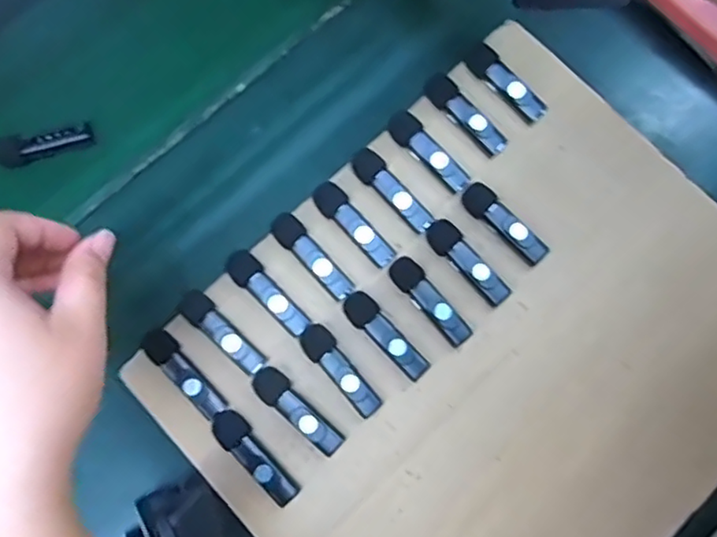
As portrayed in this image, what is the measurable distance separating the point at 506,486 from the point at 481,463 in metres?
0.020

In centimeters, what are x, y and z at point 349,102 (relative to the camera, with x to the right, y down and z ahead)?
(-0.6, -11.2, 41.7)

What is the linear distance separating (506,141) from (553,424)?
184 mm

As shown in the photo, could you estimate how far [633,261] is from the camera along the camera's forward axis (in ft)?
1.304

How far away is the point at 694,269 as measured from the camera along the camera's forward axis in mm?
394

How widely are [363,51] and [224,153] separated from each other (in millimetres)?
118

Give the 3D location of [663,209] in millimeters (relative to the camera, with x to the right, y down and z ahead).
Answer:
(198, -38, 403)

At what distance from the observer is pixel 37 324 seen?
238 millimetres

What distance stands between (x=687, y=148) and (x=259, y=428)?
0.329 m

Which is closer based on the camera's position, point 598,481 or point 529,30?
point 598,481

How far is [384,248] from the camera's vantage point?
1.285 feet

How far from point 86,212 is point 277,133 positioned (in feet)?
0.461

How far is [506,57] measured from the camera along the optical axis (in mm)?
413

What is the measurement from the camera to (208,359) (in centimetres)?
38.0

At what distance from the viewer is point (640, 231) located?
1.313ft

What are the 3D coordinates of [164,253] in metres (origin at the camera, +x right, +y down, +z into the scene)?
(-0.126, -0.010, 0.404)

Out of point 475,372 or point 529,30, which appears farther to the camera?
point 529,30

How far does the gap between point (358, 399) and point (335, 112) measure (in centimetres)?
19.0

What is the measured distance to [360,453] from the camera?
37.4 centimetres

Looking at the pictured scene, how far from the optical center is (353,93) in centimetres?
41.8
